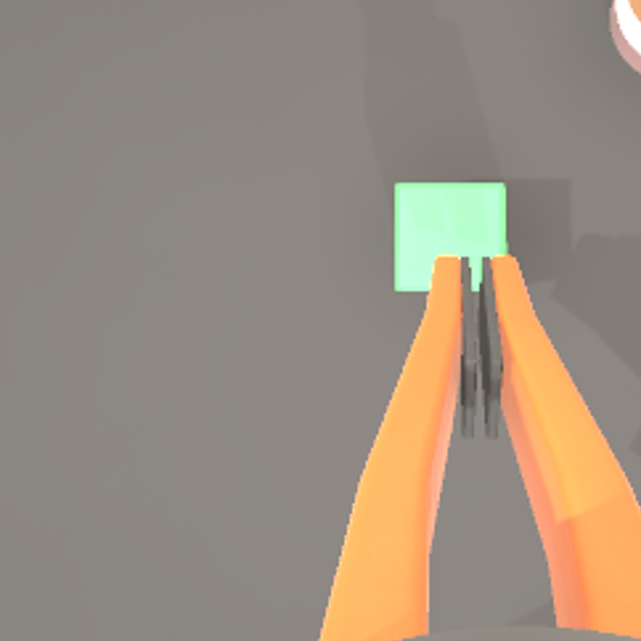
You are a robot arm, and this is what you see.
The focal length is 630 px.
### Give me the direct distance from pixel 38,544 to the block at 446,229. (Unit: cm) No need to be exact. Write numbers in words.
Twenty centimetres.

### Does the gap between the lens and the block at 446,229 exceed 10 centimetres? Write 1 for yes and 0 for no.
1

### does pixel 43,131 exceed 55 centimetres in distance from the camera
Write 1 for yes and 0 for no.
0

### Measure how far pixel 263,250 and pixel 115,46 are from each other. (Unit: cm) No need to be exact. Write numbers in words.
Ten centimetres.

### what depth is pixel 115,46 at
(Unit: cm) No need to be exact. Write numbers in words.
Twenty-five centimetres.

